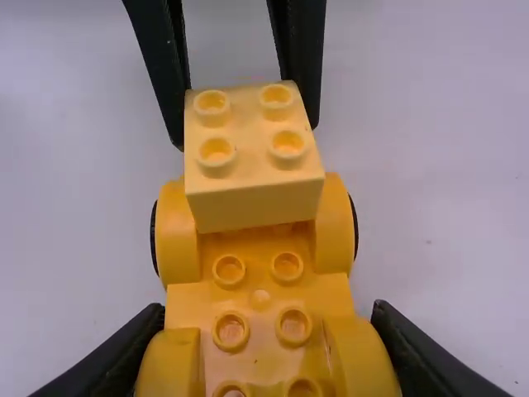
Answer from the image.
Q: How far is the yellow block near [254, 171] displaced vertically from the end effector's aim, in the end effector frame (cm)? Return JSON. Positive means up.
A: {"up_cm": 4.6}
Q: Depth to the yellow block near [254, 171], please. Give it in cm. Return JSON.
A: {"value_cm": 7.5}
Q: How far laterally do the gripper fingers have to travel to be aligned with the yellow block near [254, 171] (cm)? Return JSON. Use signs: + is left.
A: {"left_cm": 0.3}
